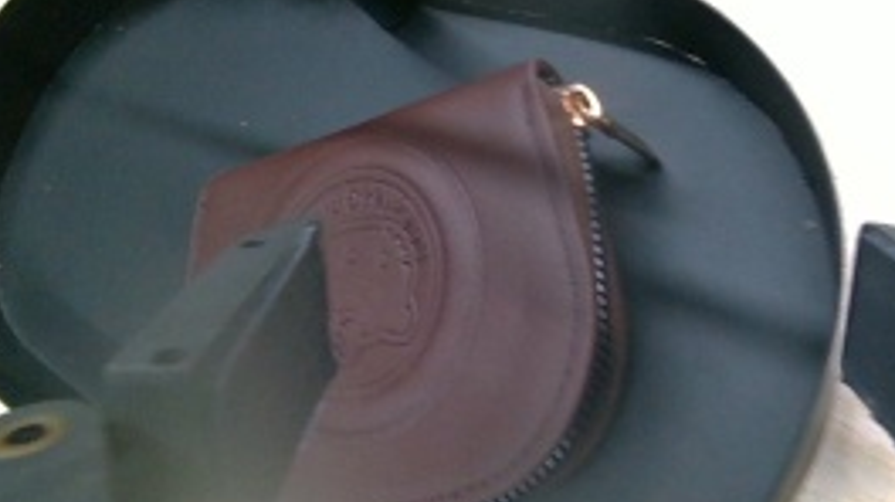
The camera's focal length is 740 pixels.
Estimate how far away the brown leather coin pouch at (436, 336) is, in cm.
15.3
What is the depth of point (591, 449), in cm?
15.4
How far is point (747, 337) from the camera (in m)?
0.150
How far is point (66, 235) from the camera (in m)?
0.249
